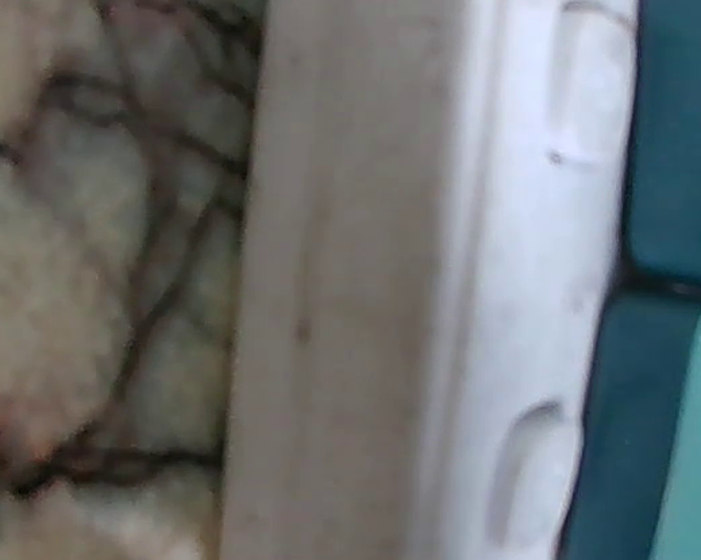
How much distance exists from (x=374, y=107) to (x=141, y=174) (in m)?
0.02

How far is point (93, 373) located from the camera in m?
0.09

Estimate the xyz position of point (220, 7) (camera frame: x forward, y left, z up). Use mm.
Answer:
(88, 13, 28)

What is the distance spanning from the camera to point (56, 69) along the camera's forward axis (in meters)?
0.07

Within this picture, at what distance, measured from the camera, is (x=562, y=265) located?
8.8 centimetres

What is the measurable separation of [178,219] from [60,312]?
0.02 m

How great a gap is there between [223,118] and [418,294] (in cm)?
2.9

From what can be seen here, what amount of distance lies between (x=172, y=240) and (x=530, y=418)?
40 millimetres

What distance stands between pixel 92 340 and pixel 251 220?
20 mm

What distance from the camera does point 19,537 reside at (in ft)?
0.27

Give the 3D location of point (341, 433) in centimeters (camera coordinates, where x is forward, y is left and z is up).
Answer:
(8.5, 0.1, -1.4)

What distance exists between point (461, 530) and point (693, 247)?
38 millimetres

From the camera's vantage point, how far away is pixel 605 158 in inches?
3.58

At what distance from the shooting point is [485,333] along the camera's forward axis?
0.08 metres

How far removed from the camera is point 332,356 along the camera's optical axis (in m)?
0.09

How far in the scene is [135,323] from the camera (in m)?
0.09

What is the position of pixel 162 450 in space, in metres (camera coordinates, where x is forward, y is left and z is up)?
(0.093, 0.020, -0.018)

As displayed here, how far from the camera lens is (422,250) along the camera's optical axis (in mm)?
79
